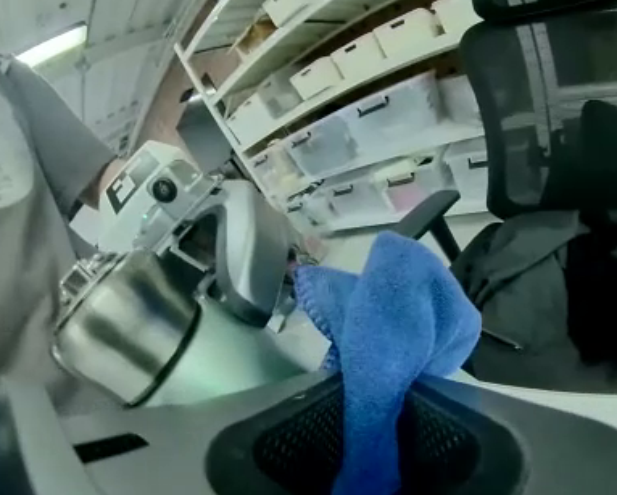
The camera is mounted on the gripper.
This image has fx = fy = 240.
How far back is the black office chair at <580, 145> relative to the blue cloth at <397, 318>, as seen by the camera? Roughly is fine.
0.2 m
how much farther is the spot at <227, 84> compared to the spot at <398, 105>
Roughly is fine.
0.5 m
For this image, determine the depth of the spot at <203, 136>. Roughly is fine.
2.5 m
